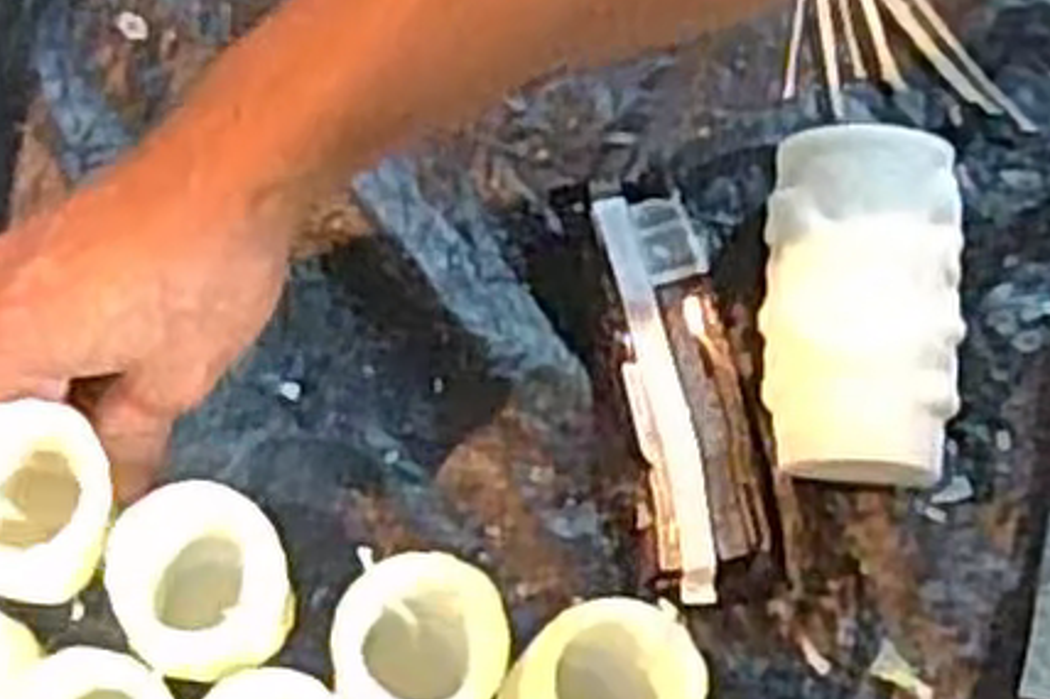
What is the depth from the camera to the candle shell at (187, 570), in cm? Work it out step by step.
Edge pixels: (198, 480), (199, 684)
True size across the view ≈ 6.7 cm
Size in pixels = √((199 - 198)² + (684 - 480)²) = 204 px
Focal length ≈ 1640 px
Depth = focal length · true size / size in pixels = 1640 · 6.7 / 204 = 53.9 cm
